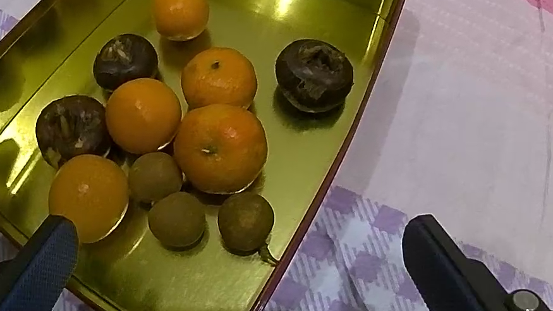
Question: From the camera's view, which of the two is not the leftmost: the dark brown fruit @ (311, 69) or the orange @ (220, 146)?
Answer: the dark brown fruit

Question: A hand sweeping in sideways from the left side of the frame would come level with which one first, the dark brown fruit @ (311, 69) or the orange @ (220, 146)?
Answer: the orange

